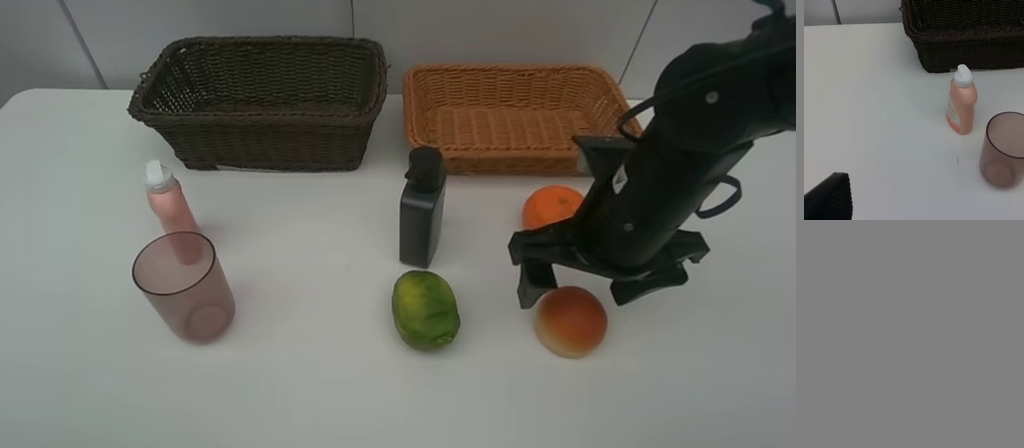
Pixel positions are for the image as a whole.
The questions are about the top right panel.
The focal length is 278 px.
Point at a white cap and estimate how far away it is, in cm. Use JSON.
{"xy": [963, 78], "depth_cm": 39.0}
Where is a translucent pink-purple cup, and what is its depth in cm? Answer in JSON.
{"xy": [1011, 148], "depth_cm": 40.5}
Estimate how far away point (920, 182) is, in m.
0.408
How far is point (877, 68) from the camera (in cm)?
56.8
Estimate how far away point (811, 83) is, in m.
0.538
